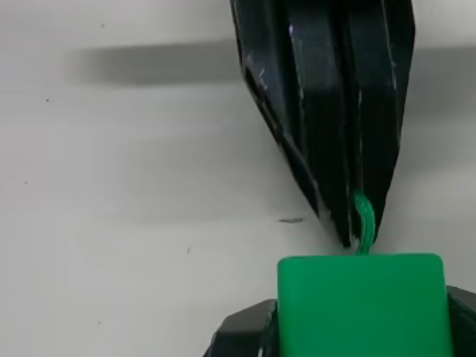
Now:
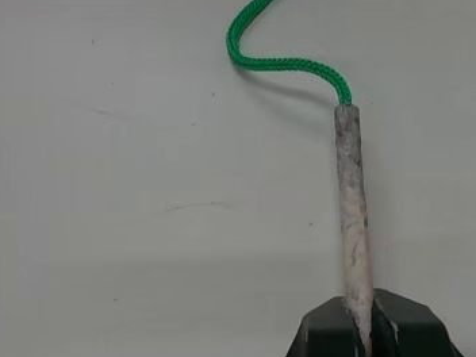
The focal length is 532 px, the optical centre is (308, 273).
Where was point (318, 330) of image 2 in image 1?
on the gripper
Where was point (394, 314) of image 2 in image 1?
on the gripper
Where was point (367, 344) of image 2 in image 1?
on the gripper
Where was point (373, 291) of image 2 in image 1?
on the gripper
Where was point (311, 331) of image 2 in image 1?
on the gripper
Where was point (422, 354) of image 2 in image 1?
on the gripper
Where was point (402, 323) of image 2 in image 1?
on the gripper
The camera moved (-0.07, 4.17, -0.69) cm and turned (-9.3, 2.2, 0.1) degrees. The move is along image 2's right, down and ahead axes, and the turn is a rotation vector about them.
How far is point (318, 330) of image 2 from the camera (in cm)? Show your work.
In image 1: it moves with the camera, so can't triangulate
Estimated depth ≈ 7.7 cm
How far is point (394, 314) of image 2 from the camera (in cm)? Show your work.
In image 1: it moves with the camera, so can't triangulate
Estimated depth ≈ 8.0 cm
